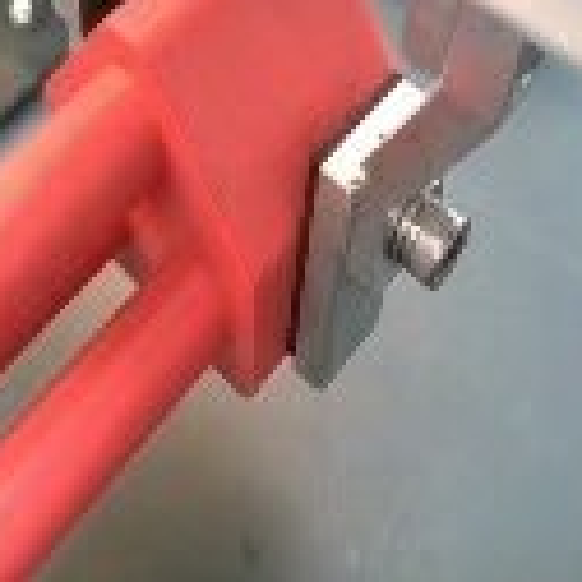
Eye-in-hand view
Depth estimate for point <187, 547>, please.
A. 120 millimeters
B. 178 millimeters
B. 178 millimeters
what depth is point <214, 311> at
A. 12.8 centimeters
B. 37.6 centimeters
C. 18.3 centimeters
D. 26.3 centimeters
A. 12.8 centimeters
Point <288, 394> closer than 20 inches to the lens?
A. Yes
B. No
A. Yes
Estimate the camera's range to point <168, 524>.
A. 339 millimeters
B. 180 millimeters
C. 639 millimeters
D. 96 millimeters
B. 180 millimeters
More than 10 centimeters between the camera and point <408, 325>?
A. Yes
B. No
A. Yes
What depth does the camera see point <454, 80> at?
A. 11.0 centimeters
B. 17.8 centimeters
A. 11.0 centimeters
